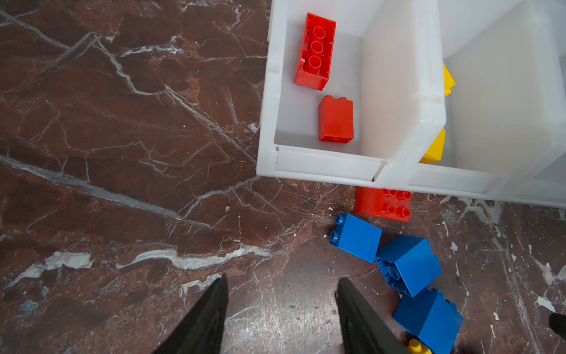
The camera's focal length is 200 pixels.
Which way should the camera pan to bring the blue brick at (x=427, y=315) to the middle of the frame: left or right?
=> Right.
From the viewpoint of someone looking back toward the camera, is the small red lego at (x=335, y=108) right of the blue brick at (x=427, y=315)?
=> Yes.
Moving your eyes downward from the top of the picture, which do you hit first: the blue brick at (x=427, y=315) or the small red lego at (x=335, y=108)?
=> The small red lego.
